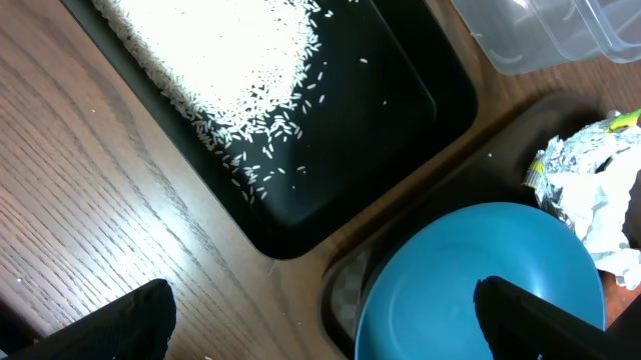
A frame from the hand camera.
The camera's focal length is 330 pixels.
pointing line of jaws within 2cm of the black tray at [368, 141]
No
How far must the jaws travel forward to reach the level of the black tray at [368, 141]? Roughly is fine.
Around 17cm
